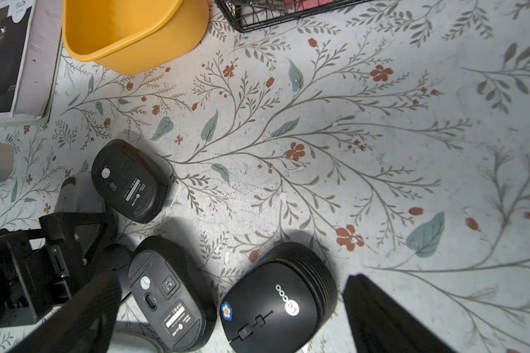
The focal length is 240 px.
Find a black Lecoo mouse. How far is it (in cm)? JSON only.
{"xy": [275, 302], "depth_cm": 17.4}
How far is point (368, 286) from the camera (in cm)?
8.1
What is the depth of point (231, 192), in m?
0.232
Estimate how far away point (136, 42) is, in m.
0.229
